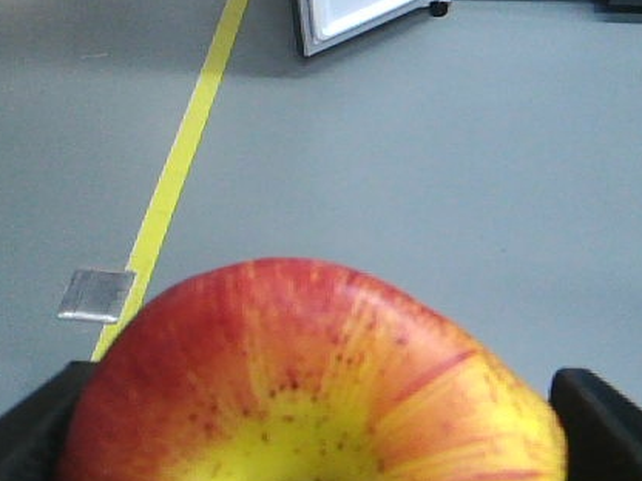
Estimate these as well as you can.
Q: Let me know the depth of the surface at x=65, y=261. No need to be exact.
A: approximately 1.5 m
Q: Does the surface at x=118, y=107 appear closer to the camera than the surface at x=386, y=387 in this picture? Write 1 for yes and 0 for no.
A: 0
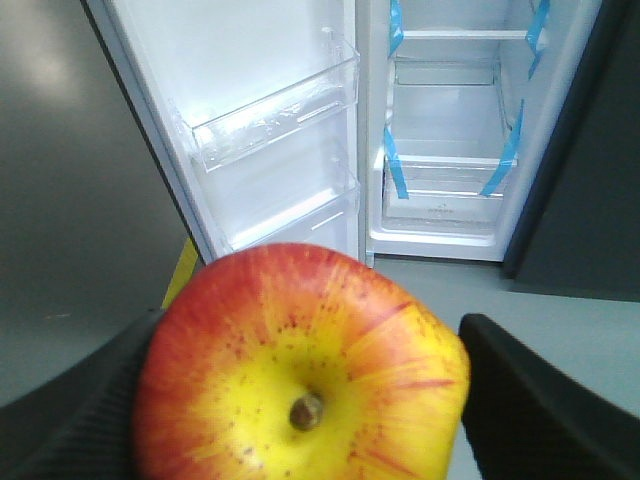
Q: Let me know the depth of the surface at x=258, y=137. No need to be exact.
A: approximately 0.7 m
Q: Does the surface at x=63, y=245 appear closer to the camera than the surface at x=595, y=282 in this picture? Write 1 for yes and 0 for no.
A: 0
